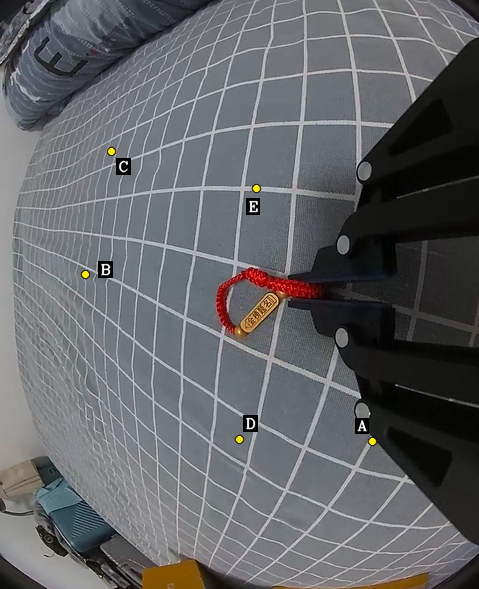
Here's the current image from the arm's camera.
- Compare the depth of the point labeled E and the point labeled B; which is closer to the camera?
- the point labeled E
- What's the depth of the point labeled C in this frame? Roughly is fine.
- about 26 cm
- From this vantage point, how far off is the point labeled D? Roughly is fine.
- about 15 cm
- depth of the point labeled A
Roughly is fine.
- about 10 cm
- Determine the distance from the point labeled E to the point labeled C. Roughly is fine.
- about 27 cm
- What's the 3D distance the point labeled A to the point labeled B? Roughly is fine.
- about 38 cm
